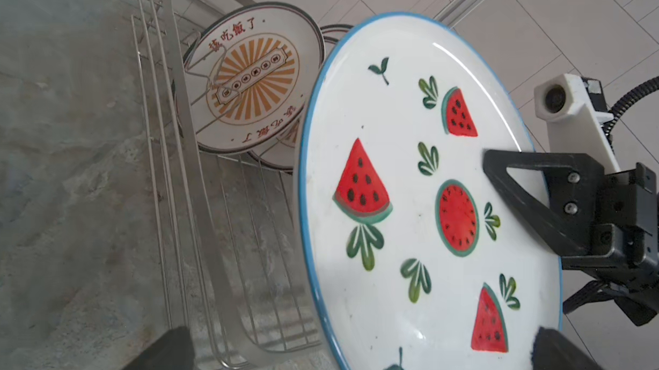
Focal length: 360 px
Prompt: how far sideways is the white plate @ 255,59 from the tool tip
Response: Left: 11.5 centimetres.

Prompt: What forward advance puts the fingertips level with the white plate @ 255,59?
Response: About 34.2 centimetres.

